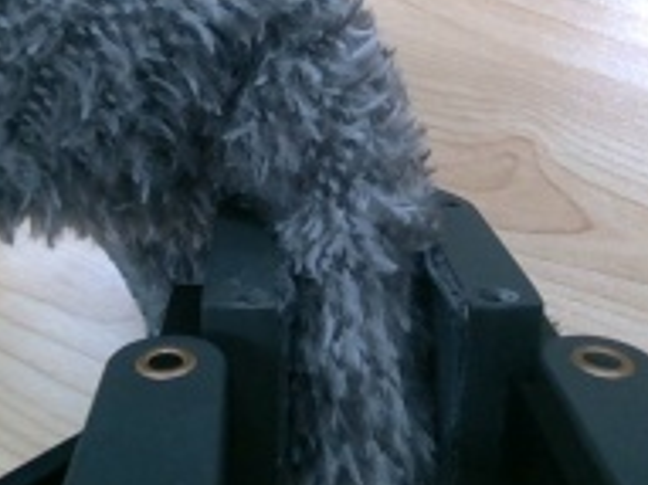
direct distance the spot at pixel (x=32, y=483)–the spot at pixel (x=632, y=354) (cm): 5.9
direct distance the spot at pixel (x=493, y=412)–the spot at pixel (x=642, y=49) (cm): 14.0
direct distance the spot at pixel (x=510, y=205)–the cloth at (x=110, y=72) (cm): 10.7
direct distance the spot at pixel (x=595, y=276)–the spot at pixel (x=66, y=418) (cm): 11.5
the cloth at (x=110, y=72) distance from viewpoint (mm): 87
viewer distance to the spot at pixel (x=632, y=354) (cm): 7.6
